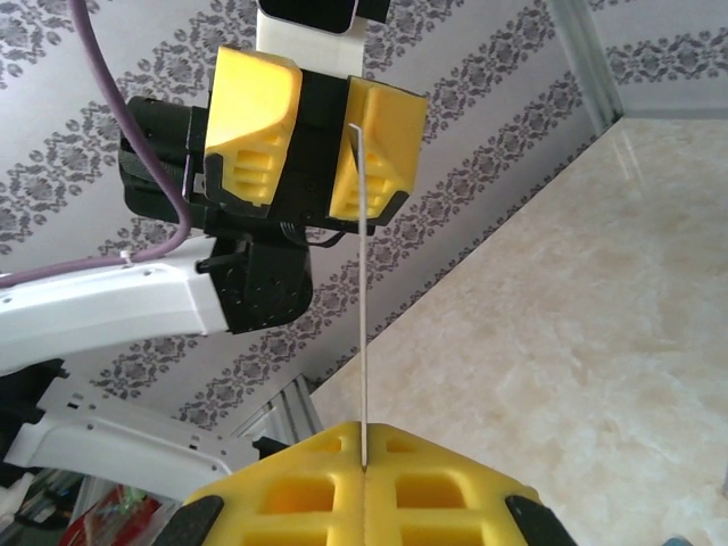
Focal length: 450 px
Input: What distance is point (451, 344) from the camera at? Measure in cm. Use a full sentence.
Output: The distance from the camera to point (451, 344) is 62 centimetres.
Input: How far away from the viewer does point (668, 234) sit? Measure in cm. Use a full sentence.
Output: Point (668, 234) lies at roughly 53 centimetres from the camera.
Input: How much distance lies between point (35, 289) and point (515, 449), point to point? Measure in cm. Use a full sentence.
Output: The estimated distance from point (515, 449) to point (35, 289) is 44 centimetres.
